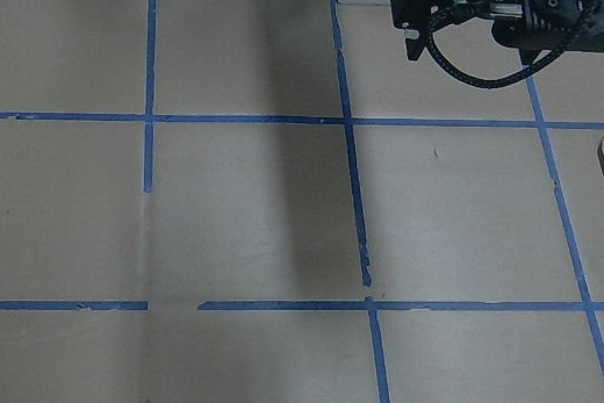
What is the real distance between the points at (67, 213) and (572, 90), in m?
0.646
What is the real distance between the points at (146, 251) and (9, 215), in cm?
16.0
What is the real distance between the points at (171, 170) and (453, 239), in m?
0.328
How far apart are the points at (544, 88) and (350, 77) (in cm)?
24.5
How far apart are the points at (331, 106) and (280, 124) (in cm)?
6.8
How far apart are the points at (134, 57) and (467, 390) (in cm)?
54.7
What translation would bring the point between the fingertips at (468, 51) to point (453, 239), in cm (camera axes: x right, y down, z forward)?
6.8, 16.7, 26.5
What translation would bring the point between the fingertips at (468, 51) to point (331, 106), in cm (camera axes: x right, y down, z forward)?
-5.7, 0.9, 34.9
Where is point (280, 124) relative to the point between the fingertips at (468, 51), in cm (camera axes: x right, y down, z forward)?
-12.0, 3.3, 34.0
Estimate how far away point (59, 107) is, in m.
0.971
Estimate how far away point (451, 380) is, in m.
0.830
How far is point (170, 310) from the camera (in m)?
0.850
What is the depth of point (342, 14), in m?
1.067
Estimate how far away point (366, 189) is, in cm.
93.6
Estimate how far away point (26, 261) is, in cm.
87.0
